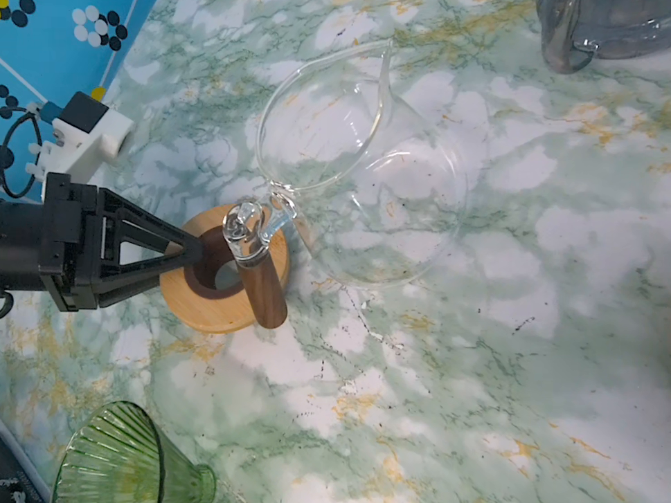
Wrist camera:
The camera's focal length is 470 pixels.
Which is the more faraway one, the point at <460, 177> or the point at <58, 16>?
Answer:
The point at <58, 16>
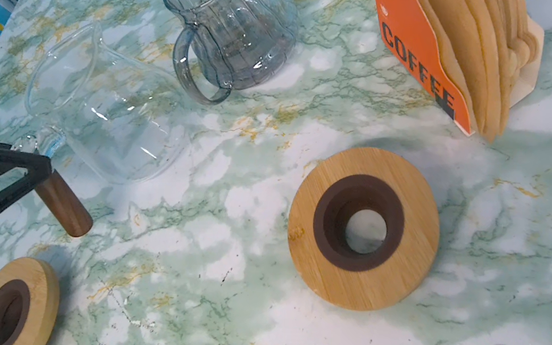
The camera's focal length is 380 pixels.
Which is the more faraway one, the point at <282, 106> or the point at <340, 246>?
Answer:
The point at <282, 106>
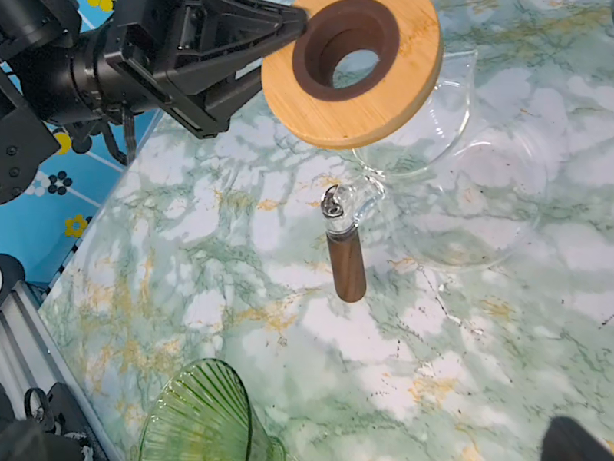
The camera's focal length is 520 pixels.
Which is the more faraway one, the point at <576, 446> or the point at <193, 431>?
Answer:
The point at <193, 431>
